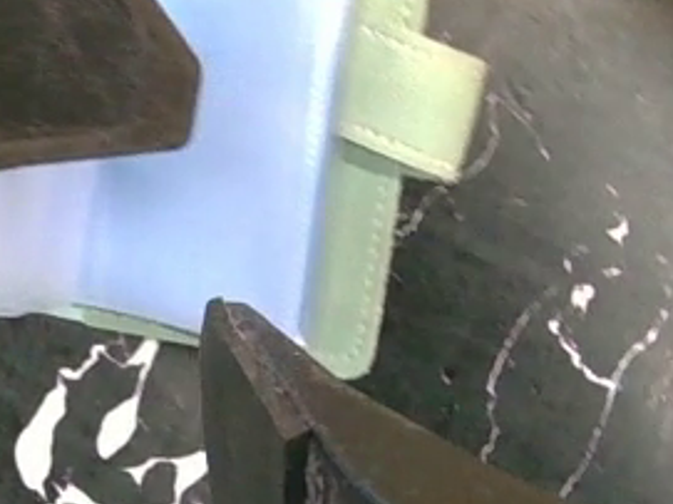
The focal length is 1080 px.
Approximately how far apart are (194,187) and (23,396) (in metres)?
0.07

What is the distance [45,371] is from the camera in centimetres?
23.0

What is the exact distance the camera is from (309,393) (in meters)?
0.11

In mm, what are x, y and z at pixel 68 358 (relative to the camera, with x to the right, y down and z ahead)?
(-58, 23, 229)

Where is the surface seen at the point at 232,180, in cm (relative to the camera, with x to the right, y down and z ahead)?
(-2.0, -1.3, 20.1)

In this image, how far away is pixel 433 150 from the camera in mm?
196

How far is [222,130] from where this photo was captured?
19.8 centimetres

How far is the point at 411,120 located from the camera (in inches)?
7.63

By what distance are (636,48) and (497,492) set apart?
0.14 meters

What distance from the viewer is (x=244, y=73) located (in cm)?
19.4

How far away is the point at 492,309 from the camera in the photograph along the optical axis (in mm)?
216

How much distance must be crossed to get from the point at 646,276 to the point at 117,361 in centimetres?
10.3

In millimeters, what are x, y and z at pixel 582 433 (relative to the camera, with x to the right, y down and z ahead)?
(43, 33, 219)

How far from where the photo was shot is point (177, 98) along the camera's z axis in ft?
0.46

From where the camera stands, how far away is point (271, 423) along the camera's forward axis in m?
0.10
